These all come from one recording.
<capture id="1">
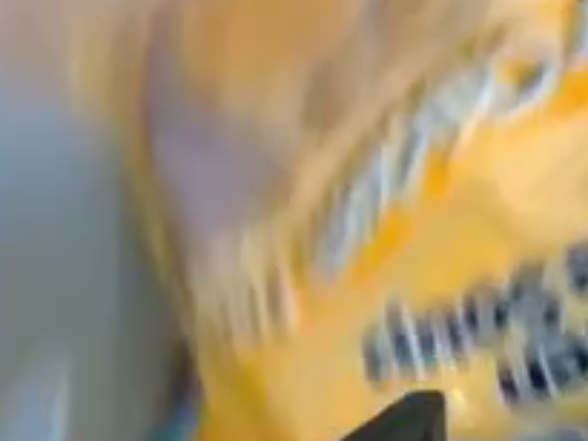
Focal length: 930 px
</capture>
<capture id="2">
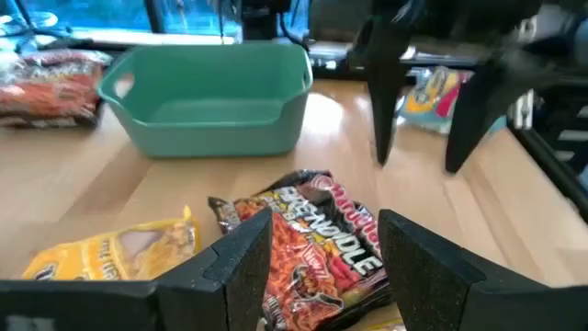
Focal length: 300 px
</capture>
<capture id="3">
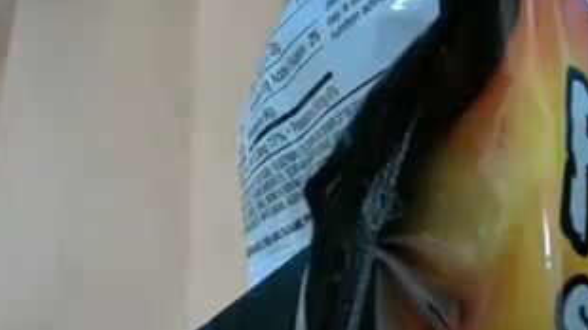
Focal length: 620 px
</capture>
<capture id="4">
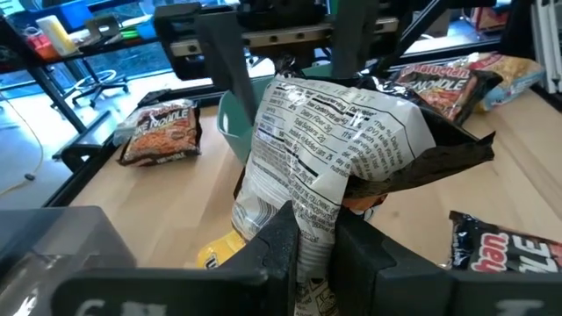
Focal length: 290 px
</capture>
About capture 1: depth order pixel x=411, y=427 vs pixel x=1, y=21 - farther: pixel x=1, y=21
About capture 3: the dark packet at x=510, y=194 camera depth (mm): 60
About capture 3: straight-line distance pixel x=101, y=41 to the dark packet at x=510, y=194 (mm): 281
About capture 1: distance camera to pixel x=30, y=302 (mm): 214
